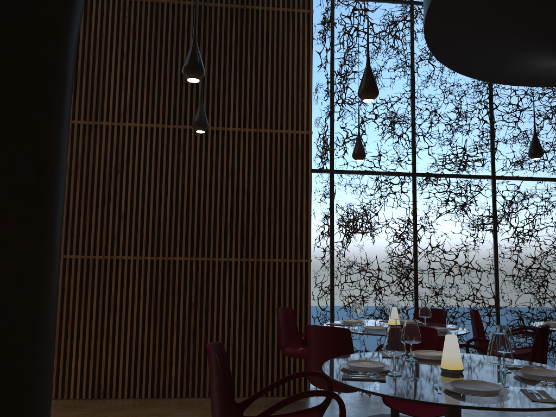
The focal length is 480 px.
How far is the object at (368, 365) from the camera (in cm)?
316.8
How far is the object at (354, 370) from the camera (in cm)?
316.7
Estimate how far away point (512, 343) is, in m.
3.086
